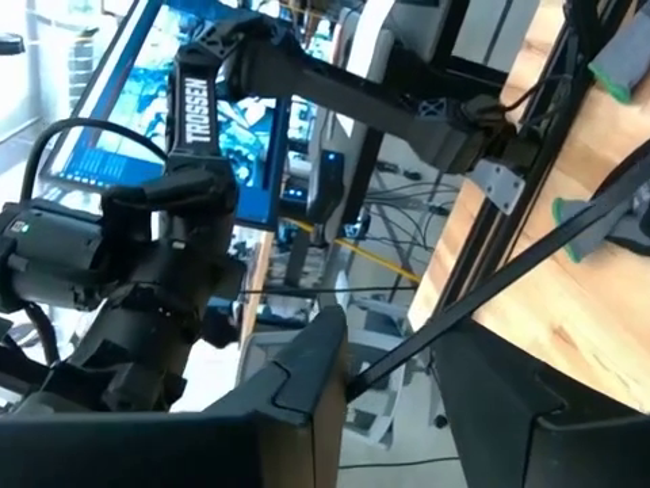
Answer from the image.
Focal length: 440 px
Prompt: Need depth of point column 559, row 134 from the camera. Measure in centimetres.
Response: 52.1

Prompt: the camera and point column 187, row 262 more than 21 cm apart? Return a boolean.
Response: True

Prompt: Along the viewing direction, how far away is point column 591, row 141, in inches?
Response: 18.9

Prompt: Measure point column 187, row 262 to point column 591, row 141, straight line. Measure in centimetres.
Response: 45.6

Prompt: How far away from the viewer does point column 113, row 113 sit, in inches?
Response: 36.9

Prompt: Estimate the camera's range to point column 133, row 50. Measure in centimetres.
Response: 105.0

